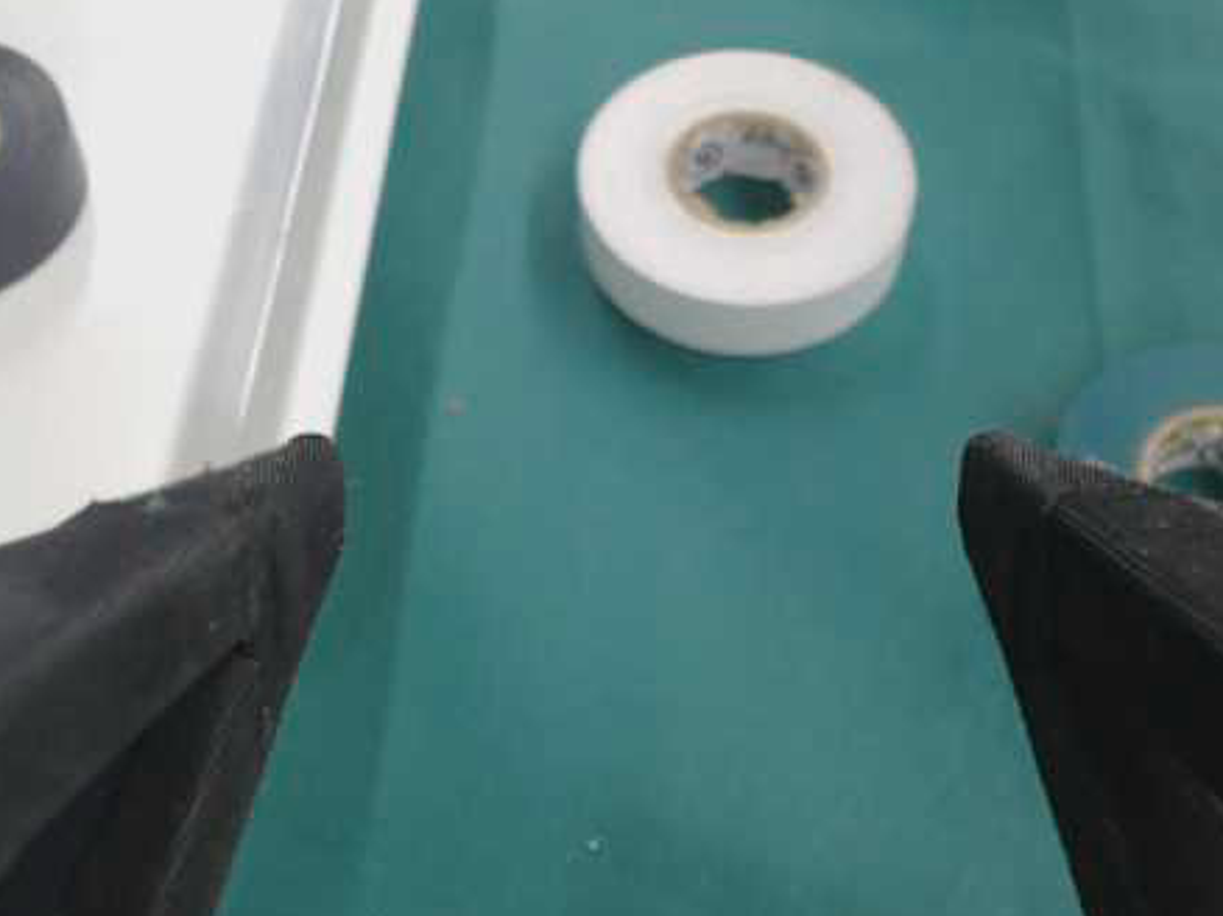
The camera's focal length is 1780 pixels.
(1) Give me the range from the camera to the white roll.
(A) 7 inches
(B) 15 inches
Solution: B
(2) Does the white roll have a width larger than 1.3 inches?
(A) Yes
(B) No
Solution: A
